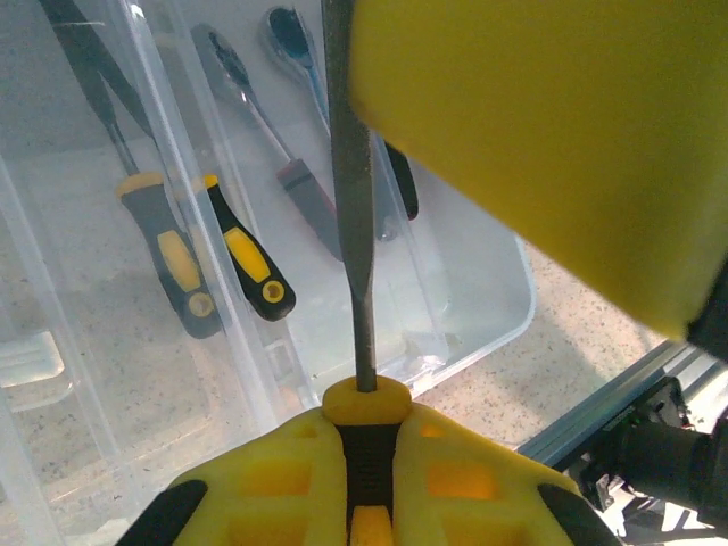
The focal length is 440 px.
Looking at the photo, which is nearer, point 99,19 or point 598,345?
point 99,19

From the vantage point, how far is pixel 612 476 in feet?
1.192

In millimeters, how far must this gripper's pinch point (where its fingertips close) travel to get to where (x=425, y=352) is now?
218

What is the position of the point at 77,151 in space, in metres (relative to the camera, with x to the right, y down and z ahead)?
(-0.140, -0.059, 0.215)

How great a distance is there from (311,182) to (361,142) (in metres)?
0.211

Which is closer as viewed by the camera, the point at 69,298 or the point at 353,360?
the point at 69,298

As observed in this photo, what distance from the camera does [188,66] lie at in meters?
0.243

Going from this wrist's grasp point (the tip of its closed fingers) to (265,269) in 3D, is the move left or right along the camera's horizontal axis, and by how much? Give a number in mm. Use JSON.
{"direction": "left", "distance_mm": 39}

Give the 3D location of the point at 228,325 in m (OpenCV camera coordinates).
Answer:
(-0.049, 0.019, 0.160)

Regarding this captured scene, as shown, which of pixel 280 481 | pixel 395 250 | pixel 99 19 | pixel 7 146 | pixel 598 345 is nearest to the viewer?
pixel 280 481

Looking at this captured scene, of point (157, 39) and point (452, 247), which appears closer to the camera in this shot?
point (157, 39)

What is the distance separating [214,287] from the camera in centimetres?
15.6

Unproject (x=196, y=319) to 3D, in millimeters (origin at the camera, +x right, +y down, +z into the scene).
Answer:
(-58, 16, 152)

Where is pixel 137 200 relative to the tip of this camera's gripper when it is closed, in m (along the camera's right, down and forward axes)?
(-0.079, -0.059, 0.058)

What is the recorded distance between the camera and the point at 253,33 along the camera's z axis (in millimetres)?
261

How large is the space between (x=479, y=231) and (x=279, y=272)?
0.157 m

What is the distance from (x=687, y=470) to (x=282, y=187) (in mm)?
355

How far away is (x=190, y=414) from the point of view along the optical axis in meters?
0.231

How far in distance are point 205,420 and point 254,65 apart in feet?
0.667

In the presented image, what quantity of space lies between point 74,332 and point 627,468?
0.409 meters

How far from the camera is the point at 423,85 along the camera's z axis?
4.2 centimetres

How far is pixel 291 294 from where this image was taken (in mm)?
174

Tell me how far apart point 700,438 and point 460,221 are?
0.829ft

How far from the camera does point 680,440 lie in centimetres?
34.0

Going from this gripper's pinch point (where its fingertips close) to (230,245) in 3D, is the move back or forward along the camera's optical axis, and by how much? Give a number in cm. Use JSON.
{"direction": "forward", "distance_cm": 7.0}

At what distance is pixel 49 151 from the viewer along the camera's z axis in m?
0.209

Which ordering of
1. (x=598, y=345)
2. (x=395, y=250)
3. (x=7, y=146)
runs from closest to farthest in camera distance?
1. (x=7, y=146)
2. (x=395, y=250)
3. (x=598, y=345)
